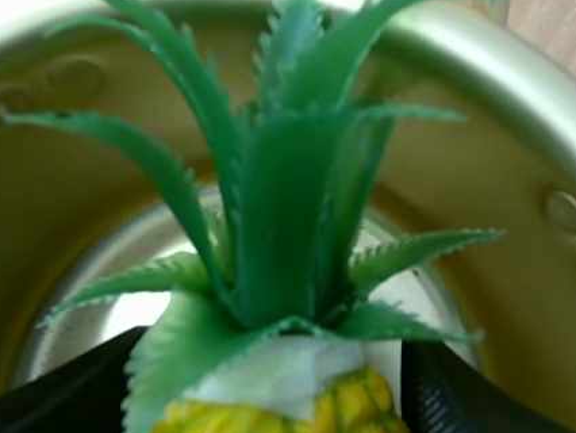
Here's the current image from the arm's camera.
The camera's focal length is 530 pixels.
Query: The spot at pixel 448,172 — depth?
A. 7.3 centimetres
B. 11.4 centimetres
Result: B. 11.4 centimetres
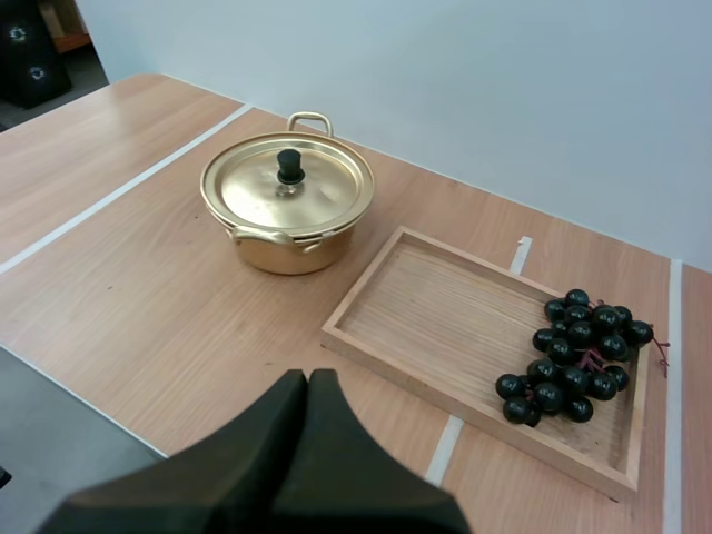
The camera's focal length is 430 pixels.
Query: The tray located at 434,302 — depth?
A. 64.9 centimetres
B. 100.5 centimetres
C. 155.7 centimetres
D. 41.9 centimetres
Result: D. 41.9 centimetres
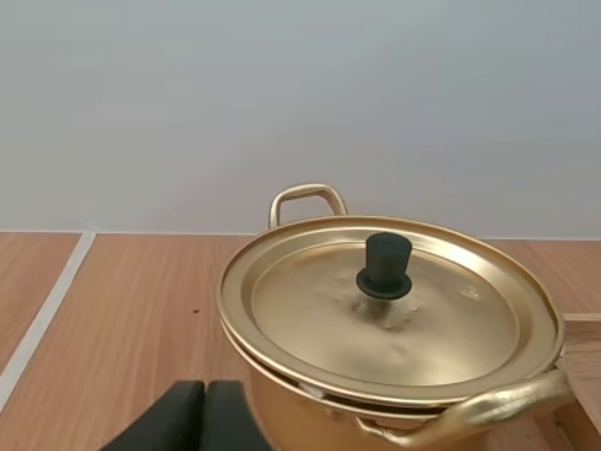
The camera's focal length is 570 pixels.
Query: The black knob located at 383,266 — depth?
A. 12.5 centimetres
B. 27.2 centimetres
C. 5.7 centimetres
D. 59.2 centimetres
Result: B. 27.2 centimetres
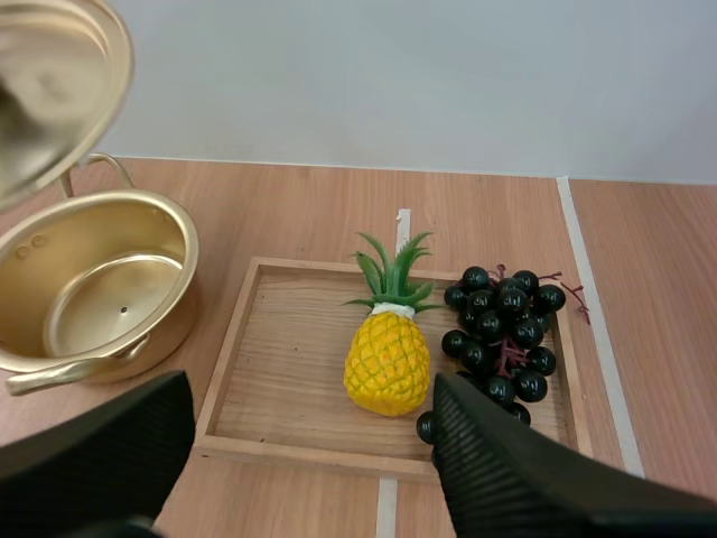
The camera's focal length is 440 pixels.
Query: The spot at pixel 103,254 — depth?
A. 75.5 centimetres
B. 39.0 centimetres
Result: B. 39.0 centimetres
